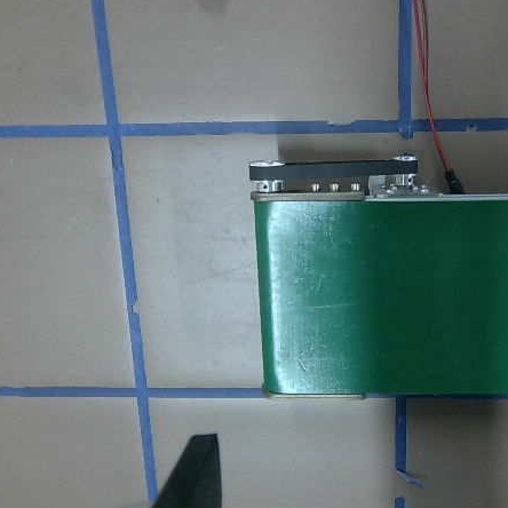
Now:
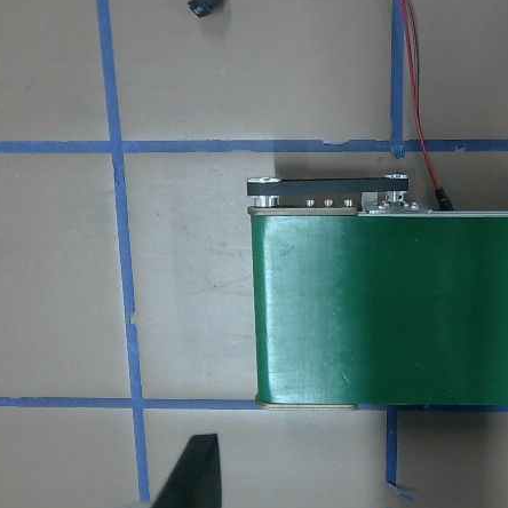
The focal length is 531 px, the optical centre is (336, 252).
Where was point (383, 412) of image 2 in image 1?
[392, 399]
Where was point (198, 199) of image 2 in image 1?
[199, 184]
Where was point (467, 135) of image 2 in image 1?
[478, 114]
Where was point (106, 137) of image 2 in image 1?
[103, 121]
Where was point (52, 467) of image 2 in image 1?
[57, 456]
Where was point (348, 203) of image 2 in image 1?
[355, 186]
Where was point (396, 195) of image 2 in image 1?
[405, 177]
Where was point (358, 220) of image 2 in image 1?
[365, 204]
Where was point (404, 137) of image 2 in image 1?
[413, 117]
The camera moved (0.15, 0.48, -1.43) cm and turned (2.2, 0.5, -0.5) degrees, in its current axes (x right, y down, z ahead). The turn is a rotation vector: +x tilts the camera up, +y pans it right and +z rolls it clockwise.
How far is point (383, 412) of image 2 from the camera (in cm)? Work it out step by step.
Match in image 1: (392, 399)
Lens distortion: small
With the camera's turn undone = (392, 399) rotated by (-2.2, -0.5, 0.5) degrees = (387, 422)
Shift in y = 422 - 412 = 10 px
Pixels from centre = 422 - 252 = 170 px
Depth = (focal length * move down - pixels from centre * move ahead) / shift = (531 * 0.48 - 170 * (-1.43)) / 10 = (254.88 - (-243.1)) / 10 = 497.98 / 10 = 49.8 cm
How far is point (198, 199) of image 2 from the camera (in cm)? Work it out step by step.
Match in image 1: (199, 184)
Lens distortion: small
With the camera's turn undone = (199, 184) rotated by (-2.2, -0.5, 0.5) degrees = (195, 203)
Shift in y = 203 - 199 = 4 px, too small to triangulate
Depth by eye ~ 46.1 cm
